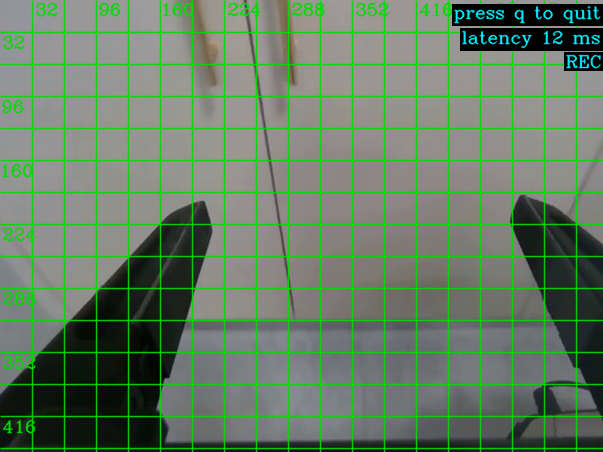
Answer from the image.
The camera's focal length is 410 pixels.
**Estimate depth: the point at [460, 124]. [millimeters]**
about 464 mm

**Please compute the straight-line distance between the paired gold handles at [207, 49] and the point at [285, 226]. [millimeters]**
about 264 mm

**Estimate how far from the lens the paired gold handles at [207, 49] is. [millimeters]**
about 409 mm

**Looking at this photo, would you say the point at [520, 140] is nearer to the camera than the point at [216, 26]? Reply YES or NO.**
NO

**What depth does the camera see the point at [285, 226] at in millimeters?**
about 594 mm

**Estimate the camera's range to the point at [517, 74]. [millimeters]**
about 418 mm

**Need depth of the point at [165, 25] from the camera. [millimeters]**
about 407 mm

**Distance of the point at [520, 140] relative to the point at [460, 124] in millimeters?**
about 82 mm

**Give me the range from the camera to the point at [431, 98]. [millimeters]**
about 444 mm

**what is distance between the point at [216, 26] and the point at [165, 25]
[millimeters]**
about 50 mm

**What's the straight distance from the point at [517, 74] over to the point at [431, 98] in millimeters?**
about 92 mm

